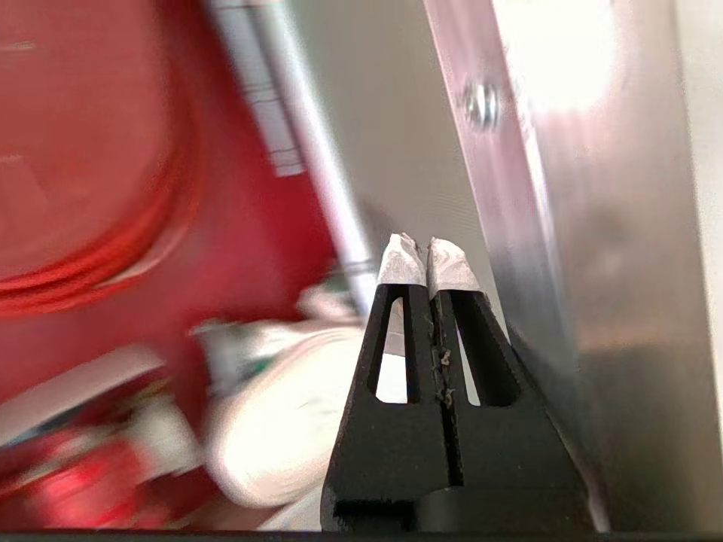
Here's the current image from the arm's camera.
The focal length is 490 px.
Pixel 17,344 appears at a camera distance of 0.585 metres.
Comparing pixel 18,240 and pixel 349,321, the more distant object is pixel 349,321.
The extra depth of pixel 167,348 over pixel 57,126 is 0.199 metres.
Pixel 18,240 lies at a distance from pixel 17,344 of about 0.169 metres.
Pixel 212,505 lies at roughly 0.719 metres from the camera.
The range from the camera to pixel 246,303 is 0.736 metres.
